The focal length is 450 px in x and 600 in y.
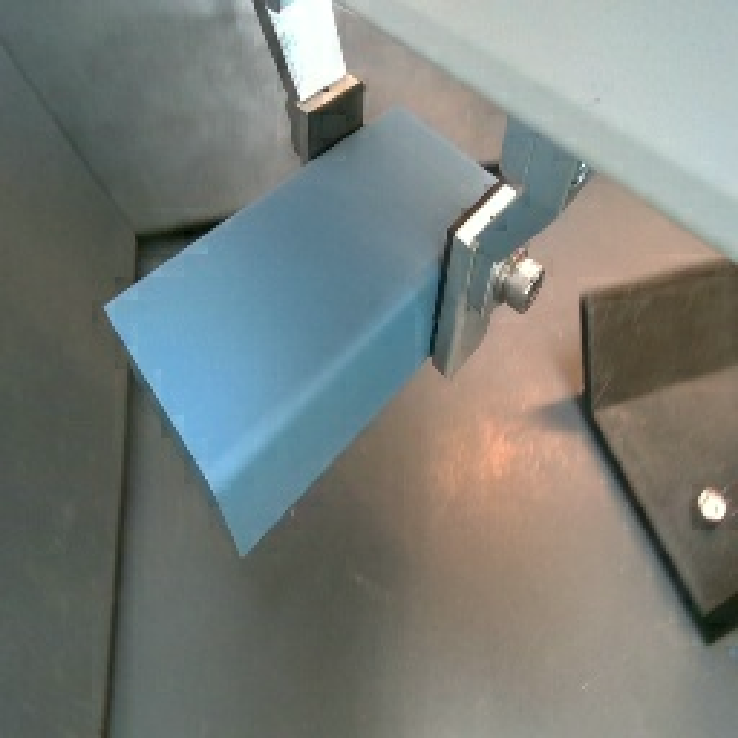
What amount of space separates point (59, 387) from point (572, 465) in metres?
0.216

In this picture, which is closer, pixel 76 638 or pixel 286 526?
pixel 76 638

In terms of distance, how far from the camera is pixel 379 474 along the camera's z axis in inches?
7.67

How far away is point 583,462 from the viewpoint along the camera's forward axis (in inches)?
7.86

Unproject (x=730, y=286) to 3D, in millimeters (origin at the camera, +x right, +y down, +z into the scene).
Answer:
(177, -30, 213)

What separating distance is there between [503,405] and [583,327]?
0.044 meters

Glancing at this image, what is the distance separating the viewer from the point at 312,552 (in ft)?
0.582

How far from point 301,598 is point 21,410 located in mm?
114

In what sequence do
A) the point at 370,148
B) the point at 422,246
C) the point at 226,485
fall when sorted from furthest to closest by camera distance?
1. the point at 370,148
2. the point at 422,246
3. the point at 226,485

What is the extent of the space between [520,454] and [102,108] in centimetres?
25.9

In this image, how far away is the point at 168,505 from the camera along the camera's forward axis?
0.606 ft

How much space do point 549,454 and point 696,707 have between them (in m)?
0.082

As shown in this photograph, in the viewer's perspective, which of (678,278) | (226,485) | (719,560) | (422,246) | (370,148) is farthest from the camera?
(678,278)

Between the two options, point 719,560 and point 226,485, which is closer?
point 226,485

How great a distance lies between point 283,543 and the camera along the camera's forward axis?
7.04 inches

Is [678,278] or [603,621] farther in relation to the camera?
[678,278]

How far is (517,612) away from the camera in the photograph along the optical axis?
0.551 feet

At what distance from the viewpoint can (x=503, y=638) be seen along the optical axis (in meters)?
0.163

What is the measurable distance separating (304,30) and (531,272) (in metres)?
0.087

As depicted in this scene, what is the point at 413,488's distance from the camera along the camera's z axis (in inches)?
7.55

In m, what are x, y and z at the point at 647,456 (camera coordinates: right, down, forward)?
(0.124, 0.028, 0.194)

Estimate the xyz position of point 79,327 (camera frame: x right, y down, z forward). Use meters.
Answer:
(-0.124, -0.015, 0.198)

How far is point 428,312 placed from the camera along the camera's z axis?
0.130 m
